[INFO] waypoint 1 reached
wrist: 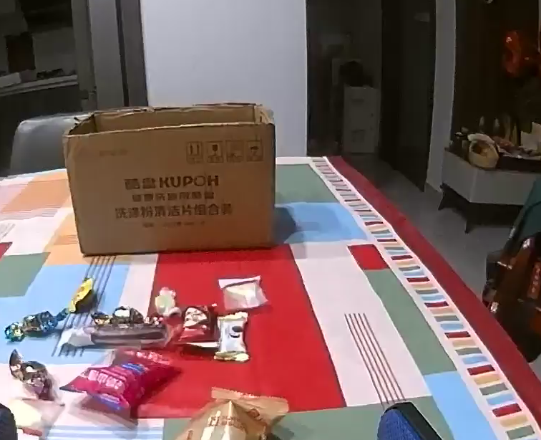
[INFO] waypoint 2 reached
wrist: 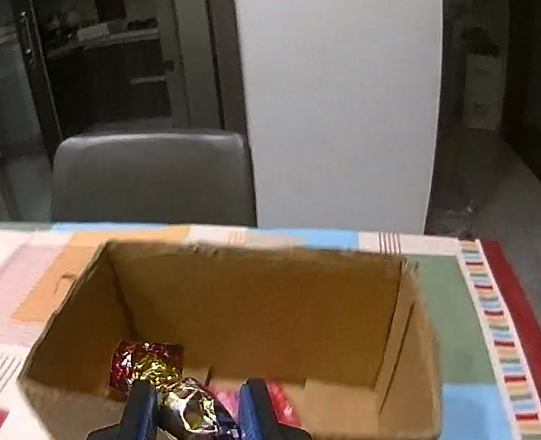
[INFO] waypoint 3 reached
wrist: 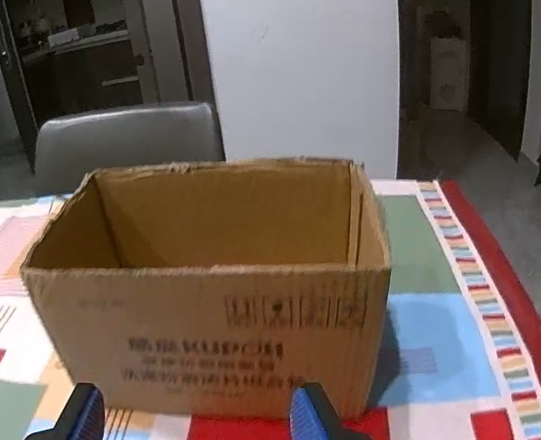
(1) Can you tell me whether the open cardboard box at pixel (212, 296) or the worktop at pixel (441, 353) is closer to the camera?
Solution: the open cardboard box
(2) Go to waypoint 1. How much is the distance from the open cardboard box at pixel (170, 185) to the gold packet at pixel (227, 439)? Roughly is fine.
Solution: 12 inches
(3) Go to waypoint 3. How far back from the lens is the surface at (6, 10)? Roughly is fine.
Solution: 50 inches
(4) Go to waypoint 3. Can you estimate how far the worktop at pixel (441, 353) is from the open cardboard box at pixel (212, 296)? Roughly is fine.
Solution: 9 inches
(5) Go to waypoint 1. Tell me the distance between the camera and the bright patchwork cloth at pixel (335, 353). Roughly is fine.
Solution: 14 inches
